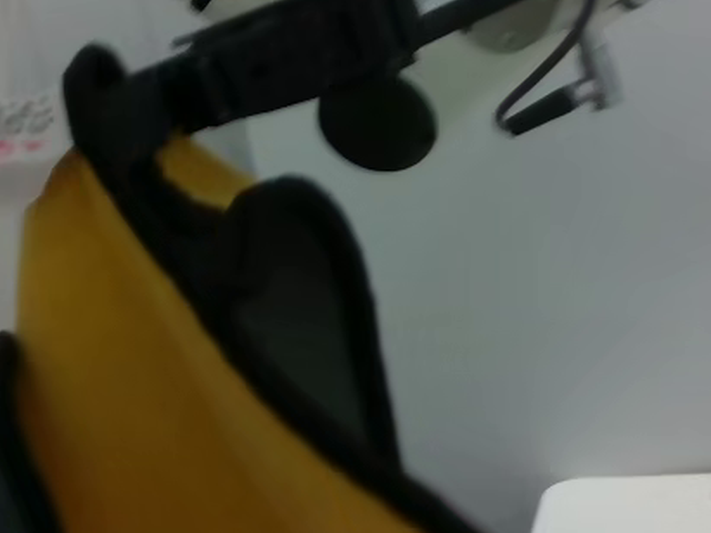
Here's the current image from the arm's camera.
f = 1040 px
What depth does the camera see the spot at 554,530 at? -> 70.0 centimetres.
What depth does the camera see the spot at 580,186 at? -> 70.8 centimetres.
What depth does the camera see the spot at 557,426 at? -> 76.0 centimetres.
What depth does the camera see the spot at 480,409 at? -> 77.3 centimetres.
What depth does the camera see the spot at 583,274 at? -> 72.4 centimetres.
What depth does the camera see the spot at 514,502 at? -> 78.6 centimetres.
